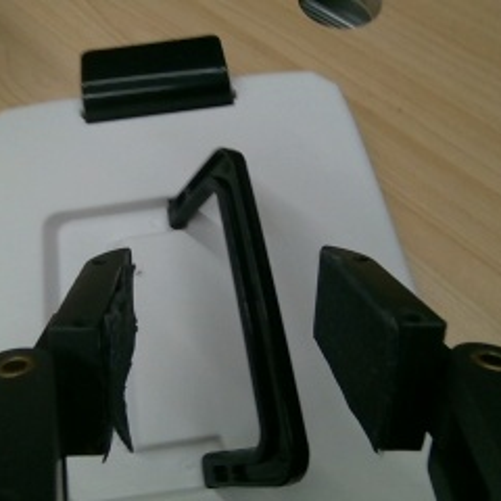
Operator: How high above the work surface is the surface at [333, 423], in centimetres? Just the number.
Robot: 1.6
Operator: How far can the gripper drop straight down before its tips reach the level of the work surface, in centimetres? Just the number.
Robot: 8.5
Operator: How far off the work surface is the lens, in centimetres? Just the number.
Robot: 19.2
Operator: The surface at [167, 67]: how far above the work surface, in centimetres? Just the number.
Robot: 3.7
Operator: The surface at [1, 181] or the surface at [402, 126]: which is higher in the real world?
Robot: surface at [1, 181]
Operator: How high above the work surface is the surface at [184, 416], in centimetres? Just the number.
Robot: 1.5
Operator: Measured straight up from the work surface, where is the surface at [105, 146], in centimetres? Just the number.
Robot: 2.5
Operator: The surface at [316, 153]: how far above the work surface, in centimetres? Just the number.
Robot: 1.7
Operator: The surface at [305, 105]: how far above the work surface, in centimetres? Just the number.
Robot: 1.8
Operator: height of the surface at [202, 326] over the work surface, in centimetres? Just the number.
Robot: 1.7
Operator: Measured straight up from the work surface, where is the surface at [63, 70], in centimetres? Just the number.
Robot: 0.0
